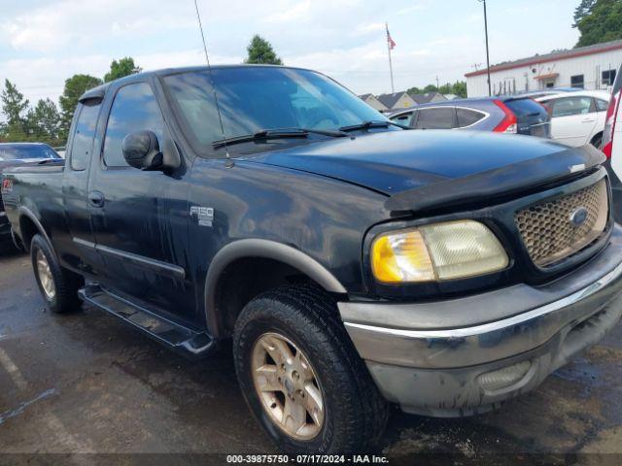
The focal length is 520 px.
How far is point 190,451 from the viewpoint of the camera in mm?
2551

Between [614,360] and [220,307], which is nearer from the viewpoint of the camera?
[220,307]

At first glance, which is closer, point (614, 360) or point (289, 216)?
point (289, 216)

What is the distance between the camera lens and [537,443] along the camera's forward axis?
2.36m

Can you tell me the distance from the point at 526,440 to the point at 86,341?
10.9ft

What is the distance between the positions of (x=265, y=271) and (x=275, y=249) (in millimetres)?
466

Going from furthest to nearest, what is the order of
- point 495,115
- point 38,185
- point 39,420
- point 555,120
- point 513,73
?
point 513,73, point 555,120, point 495,115, point 38,185, point 39,420

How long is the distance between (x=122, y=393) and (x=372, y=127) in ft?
7.47

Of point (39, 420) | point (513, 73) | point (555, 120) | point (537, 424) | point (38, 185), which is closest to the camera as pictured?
point (537, 424)

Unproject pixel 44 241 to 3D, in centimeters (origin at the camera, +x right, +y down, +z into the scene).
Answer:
(-237, 7, 459)

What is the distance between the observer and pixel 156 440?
2.68m

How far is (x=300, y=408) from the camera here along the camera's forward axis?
2.29 metres

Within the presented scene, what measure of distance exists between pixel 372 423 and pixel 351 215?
82 cm

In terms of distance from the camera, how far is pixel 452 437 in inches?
97.7

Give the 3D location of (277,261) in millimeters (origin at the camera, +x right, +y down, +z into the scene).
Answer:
(-148, 126, 2277)

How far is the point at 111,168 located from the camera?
10.8 feet

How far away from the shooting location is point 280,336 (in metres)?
2.20

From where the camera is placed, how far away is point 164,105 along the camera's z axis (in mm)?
2877

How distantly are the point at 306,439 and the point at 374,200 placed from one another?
111 centimetres

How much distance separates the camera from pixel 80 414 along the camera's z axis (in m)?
3.04

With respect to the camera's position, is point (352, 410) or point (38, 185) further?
point (38, 185)

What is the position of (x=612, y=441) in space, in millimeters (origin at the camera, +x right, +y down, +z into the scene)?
(1354, 936, 2316)

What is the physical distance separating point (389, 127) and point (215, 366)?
1957 mm
